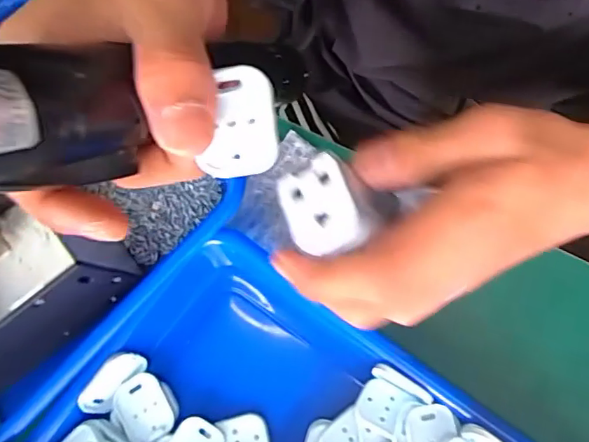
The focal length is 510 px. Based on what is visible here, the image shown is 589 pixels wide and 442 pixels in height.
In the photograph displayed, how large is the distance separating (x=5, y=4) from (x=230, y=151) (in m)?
0.319

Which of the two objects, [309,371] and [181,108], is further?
[309,371]

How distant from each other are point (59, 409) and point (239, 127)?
241 mm

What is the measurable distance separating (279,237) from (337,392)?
0.365 feet

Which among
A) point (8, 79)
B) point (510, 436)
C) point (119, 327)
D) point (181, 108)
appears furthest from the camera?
point (119, 327)

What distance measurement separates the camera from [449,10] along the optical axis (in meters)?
0.273

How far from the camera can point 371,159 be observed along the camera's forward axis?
0.669 ft

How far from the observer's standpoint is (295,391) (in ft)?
1.131

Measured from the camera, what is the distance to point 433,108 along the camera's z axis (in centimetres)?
36.4

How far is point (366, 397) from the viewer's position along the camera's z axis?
1.054 feet

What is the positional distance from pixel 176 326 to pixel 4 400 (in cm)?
11.0

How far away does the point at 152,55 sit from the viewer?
0.176m

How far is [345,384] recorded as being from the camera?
1.100ft

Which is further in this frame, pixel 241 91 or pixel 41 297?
pixel 41 297

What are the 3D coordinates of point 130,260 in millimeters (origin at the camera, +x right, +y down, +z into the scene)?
(-106, 26, 373)

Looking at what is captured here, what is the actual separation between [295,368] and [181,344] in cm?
7.7

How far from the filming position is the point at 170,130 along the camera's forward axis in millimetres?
178

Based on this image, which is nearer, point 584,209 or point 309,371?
point 584,209

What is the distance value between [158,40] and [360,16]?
6.93 inches

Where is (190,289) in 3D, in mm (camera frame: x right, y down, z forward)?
(-65, 45, 355)

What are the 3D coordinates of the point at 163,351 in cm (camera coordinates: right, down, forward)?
(-8.2, 8.5, 36.0)

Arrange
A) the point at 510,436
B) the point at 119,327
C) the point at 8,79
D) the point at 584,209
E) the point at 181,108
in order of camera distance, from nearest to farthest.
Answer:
the point at 8,79 → the point at 181,108 → the point at 584,209 → the point at 510,436 → the point at 119,327

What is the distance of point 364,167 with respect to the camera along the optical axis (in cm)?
20.5
